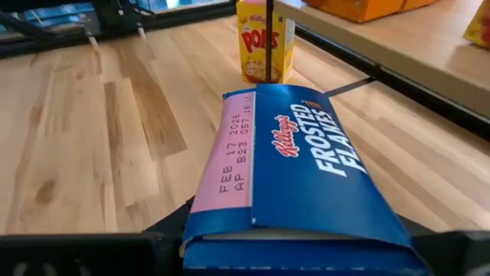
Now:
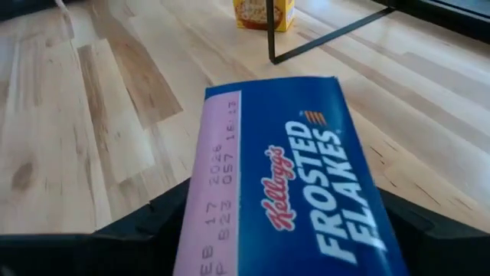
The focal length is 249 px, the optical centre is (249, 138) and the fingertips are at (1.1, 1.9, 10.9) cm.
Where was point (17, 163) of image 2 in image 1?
[42, 181]
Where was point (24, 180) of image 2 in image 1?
[46, 196]
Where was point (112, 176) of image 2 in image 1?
[121, 199]
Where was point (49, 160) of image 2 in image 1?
[69, 180]
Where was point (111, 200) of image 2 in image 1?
[119, 220]
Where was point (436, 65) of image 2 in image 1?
[403, 132]
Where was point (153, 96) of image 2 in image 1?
[163, 133]
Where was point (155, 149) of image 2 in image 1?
[160, 179]
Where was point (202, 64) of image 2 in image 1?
[208, 108]
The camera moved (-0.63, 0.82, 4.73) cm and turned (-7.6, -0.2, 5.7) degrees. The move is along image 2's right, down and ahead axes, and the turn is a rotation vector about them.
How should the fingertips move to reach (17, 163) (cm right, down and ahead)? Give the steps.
Same point in image 1: (42, 181)
Lens distortion: small
Without the rotation = (42, 181) rotated by (7.6, 0.2, -5.7) degrees = (51, 167)
Parallax in x = 51 - 17 = 34 px
Pixels from centre = 51 - 249 = -198 px
Depth = (focal length * move right - pixels from centre * move ahead) / parallax = (249 * (-0.63) - (-198) * 4.73) / 34 = (-156.87 - (-936.54)) / 34 = 779.67 / 34 = 22.9 cm
Right of the camera ≈ -21.6 cm
Down from the camera ≈ 2.4 cm
Offset = (right, down, depth) - fingertips = (-21.6, 2.4, 22.9) - (1.1, 1.9, 10.9) = (-22.7, 0.5, 12.0) cm
Would the fingertips close on that exact spot? no
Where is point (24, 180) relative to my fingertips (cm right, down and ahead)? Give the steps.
Same point in image 1: (46, 196)
Lens distortion: small
Without the rotation = (46, 196) rotated by (7.6, 0.2, -5.7) degrees = (58, 181)
Parallax in x = 58 - 24 = 34 px
Pixels from centre = 58 - 249 = -191 px
Depth = (focal length * move right - pixels from centre * move ahead) / parallax = (249 * (-0.63) - (-191) * 4.73) / 34 = (-156.87 - (-903.43)) / 34 = 746.56 / 34 = 22.0 cm
Right of the camera ≈ -20.2 cm
Down from the camera ≈ 3.8 cm
Offset = (right, down, depth) - fingertips = (-20.2, 3.8, 22.0) - (1.1, 1.9, 10.9) = (-21.3, 1.9, 11.1) cm
Would the fingertips close on that exact spot? no
